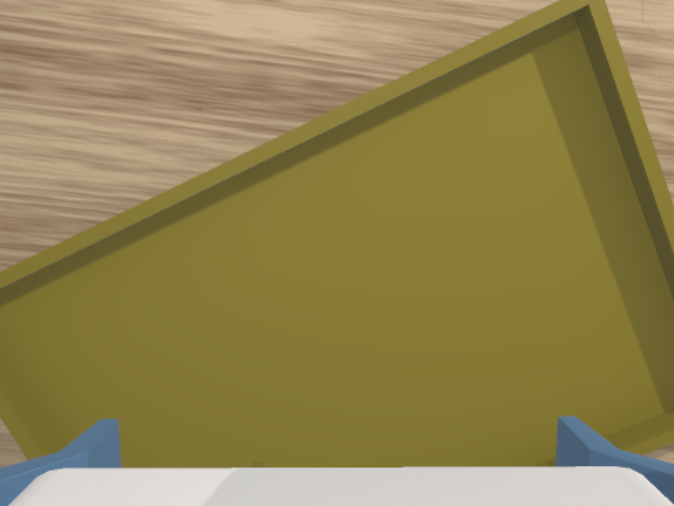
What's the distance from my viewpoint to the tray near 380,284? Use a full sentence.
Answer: The distance from the camera to the tray near 380,284 comes out to 229 mm.
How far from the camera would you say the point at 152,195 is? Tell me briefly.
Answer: The depth of the point at 152,195 is 223 mm.
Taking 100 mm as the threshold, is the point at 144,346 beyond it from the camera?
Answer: yep
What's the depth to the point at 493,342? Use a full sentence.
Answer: The point at 493,342 appears at a camera distance of 235 mm.
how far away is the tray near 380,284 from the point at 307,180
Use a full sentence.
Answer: The Euclidean distance from the point at 307,180 to the tray near 380,284 measures 55 mm.
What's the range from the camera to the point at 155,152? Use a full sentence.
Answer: The z-distance from the camera to the point at 155,152 is 220 mm.
